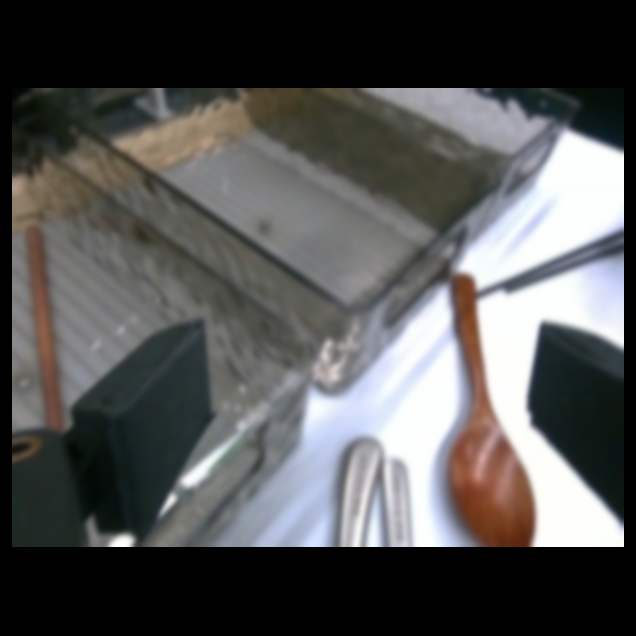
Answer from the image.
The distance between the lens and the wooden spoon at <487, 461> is 20 centimetres.
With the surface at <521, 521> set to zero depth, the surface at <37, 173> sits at 6 centimetres.
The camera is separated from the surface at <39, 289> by 25 centimetres.
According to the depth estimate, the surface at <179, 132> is 36 centimetres from the camera.
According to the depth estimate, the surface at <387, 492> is 20 centimetres from the camera.
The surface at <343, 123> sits 31 centimetres from the camera.
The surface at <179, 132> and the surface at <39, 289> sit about 18 centimetres from each other.
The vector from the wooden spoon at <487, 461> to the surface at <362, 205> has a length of 22 centimetres.
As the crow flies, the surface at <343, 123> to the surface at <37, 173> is 20 centimetres.
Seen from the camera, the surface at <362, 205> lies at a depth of 34 centimetres.
